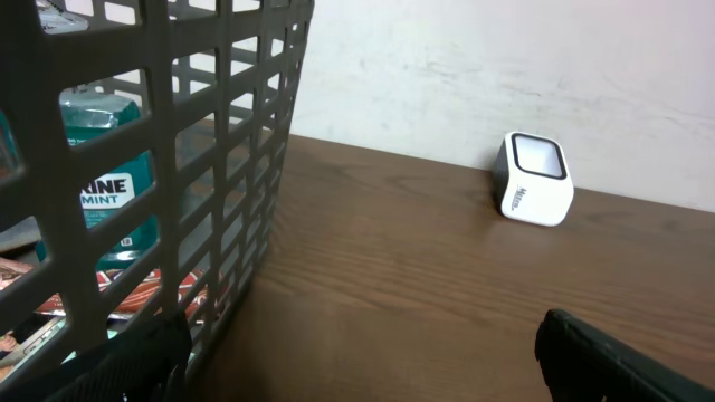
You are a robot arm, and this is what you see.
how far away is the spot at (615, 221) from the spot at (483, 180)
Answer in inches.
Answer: 8.1 inches
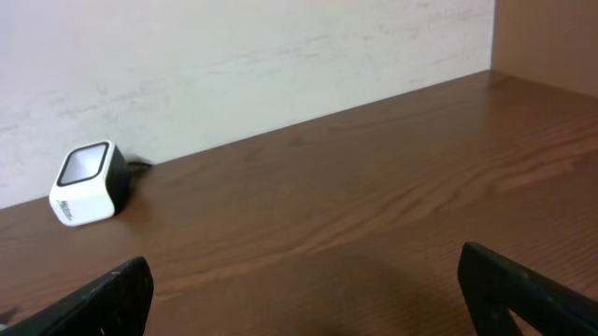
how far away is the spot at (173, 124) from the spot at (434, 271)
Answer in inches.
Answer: 19.8 inches
